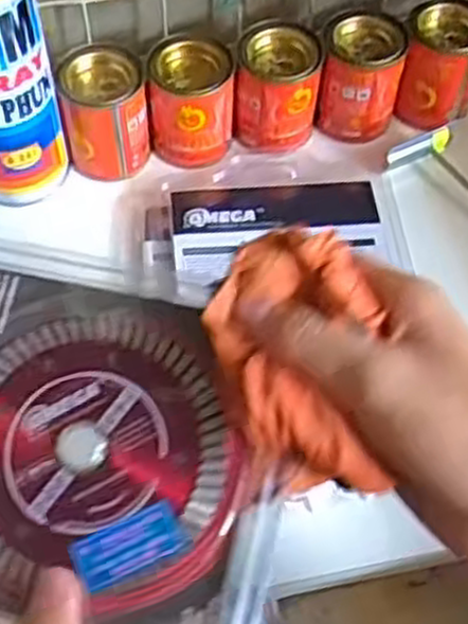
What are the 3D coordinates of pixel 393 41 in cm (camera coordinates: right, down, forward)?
(10.4, -17.7, 56.4)

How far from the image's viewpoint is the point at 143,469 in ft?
1.042

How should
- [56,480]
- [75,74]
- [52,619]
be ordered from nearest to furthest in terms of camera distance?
[52,619], [56,480], [75,74]

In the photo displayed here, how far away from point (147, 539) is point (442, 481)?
11.0cm

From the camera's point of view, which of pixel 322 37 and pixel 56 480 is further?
pixel 322 37

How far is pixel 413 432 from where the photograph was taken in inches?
11.14

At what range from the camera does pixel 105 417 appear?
1.059 feet

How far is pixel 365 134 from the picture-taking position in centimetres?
59.3

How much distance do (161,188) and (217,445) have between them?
274mm

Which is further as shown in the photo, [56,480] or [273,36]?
[273,36]

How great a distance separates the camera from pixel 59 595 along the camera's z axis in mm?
292

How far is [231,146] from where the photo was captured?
594mm

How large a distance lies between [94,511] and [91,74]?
0.324 m

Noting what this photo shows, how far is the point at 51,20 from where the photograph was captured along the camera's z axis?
0.584 metres

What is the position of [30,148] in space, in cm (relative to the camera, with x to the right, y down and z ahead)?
(-12.7, -10.1, 52.1)

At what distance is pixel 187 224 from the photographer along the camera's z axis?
537mm

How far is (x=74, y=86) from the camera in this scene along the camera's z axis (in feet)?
1.767

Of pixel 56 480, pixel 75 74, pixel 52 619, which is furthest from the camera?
pixel 75 74

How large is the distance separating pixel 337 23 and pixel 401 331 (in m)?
0.324

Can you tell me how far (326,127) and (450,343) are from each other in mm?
325

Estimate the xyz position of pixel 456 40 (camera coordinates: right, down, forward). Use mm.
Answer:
(147, -178, 567)

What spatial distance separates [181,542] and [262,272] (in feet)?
0.348

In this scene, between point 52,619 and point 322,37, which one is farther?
point 322,37
